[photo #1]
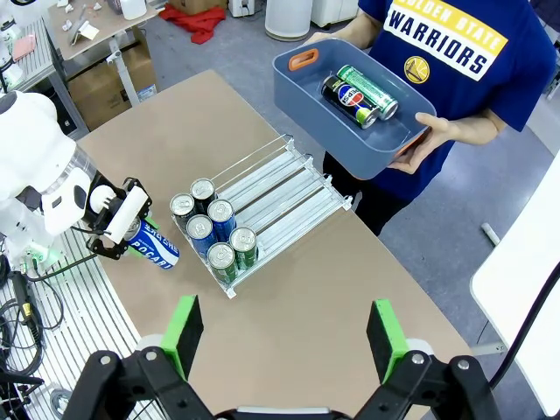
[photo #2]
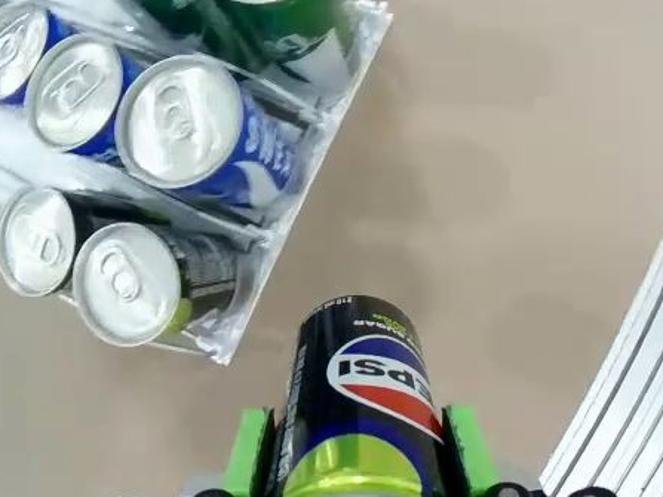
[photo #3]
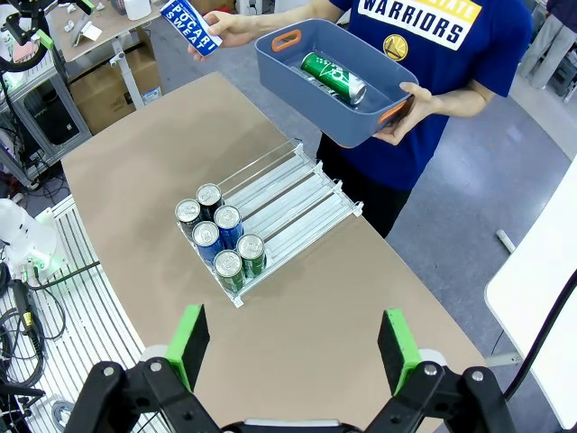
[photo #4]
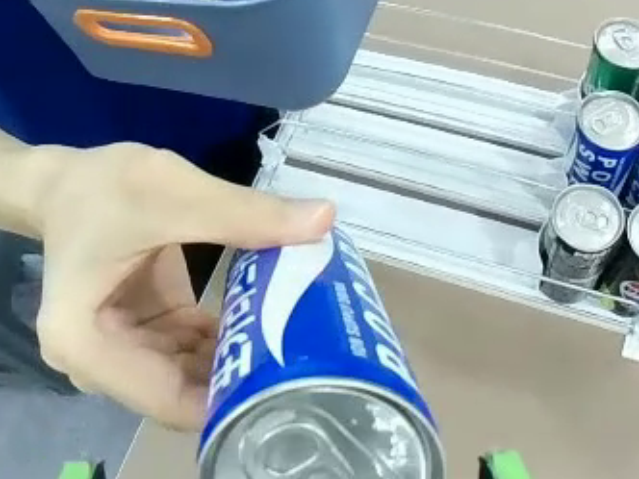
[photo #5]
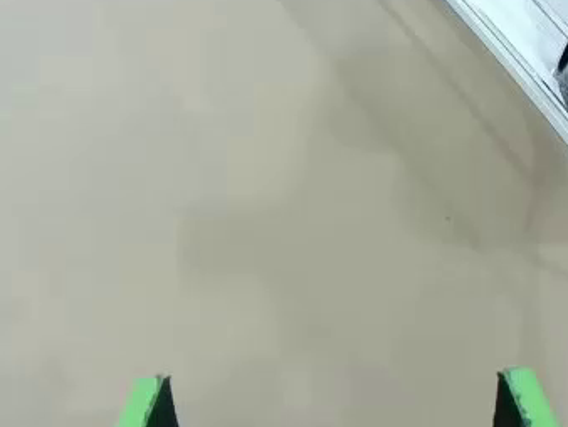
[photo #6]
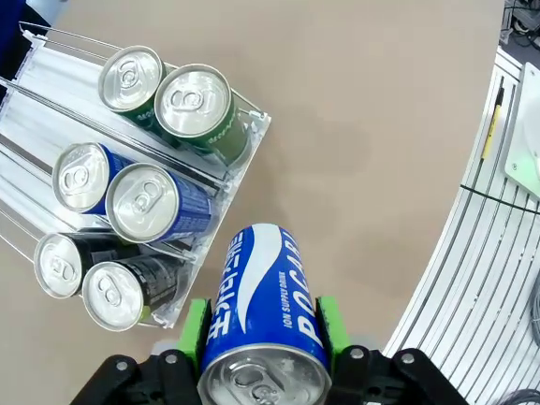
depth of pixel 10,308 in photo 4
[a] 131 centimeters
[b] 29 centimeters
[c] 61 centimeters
a
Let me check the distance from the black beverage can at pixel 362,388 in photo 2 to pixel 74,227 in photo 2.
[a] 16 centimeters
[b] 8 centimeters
a
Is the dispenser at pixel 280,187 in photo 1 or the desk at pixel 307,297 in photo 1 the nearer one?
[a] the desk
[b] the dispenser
a
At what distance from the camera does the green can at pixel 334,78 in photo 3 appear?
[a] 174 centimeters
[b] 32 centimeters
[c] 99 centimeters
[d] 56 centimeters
d
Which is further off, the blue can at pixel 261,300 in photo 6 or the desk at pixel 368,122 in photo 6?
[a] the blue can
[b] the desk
b
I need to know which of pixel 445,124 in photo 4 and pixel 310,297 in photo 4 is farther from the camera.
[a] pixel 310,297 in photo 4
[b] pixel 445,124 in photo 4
b
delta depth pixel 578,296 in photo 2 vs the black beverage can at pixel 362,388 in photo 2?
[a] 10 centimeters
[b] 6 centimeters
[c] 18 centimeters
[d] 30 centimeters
c
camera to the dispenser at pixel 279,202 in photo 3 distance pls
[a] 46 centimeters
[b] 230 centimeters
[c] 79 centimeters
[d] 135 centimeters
c
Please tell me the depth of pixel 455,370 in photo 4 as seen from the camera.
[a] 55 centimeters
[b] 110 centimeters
a
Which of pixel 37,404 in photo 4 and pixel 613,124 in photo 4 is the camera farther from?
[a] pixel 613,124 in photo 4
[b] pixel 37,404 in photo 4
b
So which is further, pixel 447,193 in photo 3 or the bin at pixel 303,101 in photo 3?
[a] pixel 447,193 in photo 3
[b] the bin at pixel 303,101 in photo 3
a
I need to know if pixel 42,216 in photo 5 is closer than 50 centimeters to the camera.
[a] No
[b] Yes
b
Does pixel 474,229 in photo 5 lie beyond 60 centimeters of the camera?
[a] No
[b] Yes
a
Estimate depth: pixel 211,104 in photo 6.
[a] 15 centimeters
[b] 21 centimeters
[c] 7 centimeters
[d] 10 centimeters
b
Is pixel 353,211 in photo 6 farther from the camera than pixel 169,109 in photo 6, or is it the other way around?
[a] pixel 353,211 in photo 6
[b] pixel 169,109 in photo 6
a
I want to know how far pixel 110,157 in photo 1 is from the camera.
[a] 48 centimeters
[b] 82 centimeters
b
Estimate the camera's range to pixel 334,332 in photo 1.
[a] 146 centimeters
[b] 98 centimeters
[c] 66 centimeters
c
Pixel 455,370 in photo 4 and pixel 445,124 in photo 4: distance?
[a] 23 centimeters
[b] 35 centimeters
a
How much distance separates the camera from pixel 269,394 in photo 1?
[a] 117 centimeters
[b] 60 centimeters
b
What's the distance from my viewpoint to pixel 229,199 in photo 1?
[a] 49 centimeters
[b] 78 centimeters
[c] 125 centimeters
b
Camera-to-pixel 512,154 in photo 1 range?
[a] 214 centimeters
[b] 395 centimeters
a
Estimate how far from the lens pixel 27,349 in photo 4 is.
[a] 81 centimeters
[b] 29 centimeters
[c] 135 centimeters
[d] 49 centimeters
c
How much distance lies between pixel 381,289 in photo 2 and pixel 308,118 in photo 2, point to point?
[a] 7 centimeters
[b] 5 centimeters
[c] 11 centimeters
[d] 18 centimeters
c
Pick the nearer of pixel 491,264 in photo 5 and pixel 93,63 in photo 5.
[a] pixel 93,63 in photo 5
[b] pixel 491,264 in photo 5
b
